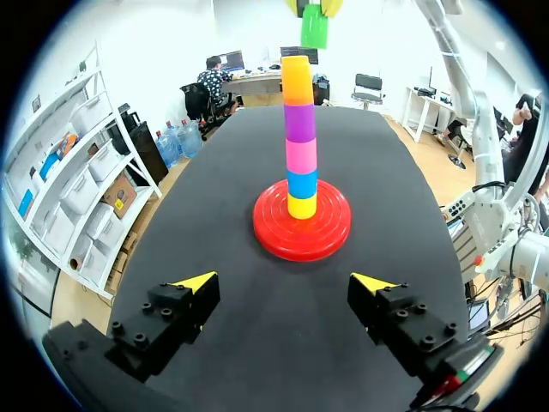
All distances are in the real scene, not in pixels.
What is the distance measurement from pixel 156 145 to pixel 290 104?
6.661 ft

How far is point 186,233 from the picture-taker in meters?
0.316

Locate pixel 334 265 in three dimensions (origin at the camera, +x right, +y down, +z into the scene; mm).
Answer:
(79, 85, 258)

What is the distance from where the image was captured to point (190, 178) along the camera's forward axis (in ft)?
1.412

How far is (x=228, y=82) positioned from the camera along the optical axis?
185.8 centimetres

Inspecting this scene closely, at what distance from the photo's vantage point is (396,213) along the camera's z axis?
312mm

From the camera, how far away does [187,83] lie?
75.84 inches

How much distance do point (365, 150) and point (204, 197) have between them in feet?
1.467

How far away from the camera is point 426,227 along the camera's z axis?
28.1 cm

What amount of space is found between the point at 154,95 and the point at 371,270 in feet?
8.554

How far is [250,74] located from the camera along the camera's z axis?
174.6cm

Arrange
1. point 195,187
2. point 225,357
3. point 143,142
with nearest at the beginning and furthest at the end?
1. point 225,357
2. point 195,187
3. point 143,142

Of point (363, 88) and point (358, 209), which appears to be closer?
point (358, 209)

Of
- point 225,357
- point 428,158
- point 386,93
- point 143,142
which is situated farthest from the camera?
point 386,93

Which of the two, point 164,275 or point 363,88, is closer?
point 164,275

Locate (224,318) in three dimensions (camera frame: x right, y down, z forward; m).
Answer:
(-0.083, 0.153, 0.213)

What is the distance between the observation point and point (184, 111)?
6.820 ft

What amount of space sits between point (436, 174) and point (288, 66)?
1.971 m

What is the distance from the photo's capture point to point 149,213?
1.336 m

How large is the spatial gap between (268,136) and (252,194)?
26.2cm

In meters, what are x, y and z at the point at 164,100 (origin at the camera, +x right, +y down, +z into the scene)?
(-1.554, -1.426, 1.663)

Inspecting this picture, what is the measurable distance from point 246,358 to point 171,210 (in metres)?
0.337

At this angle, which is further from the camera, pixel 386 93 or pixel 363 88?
pixel 386 93
